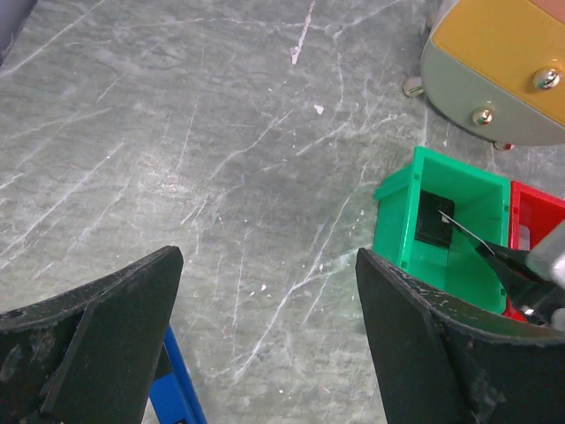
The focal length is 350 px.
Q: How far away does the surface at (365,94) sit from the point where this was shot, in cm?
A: 44.4 centimeters, roughly.
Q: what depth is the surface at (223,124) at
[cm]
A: About 38.5 centimeters from the camera.
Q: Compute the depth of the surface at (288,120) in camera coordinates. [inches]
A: It's about 16.0 inches away.
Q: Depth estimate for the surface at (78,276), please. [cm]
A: Looks like 31.6 centimeters.
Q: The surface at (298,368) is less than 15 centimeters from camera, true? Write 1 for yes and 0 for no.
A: 0
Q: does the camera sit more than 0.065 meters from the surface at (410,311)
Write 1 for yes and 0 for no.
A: 1
